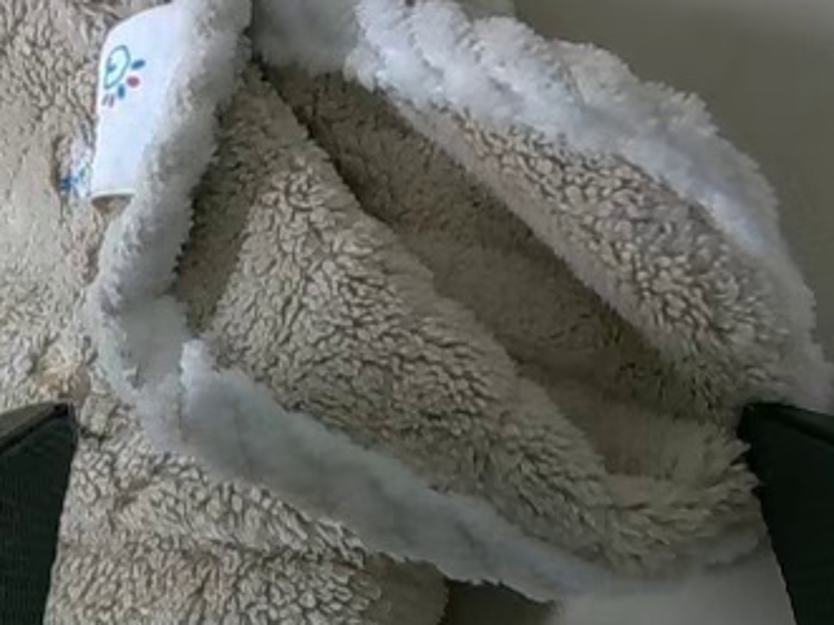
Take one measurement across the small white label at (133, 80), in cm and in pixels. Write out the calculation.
True span ≈ 2.2 cm
Endpoints: (117, 198), (144, 11)
Apparent span = √((144 - 117)² + (198 - 11)²) = 189 px
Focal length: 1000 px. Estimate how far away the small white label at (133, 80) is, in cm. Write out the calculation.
Depth = focal length · true span / apparent span = 1000 · 2.2 / 189 = 11.6 cm
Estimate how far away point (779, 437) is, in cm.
8.5
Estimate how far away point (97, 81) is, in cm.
13.1
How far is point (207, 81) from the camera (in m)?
0.104
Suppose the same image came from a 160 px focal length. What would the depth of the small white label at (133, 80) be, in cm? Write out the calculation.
Depth = focal length · true span / apparent span = 160 · 2.2 / 189 = 1.9 cm
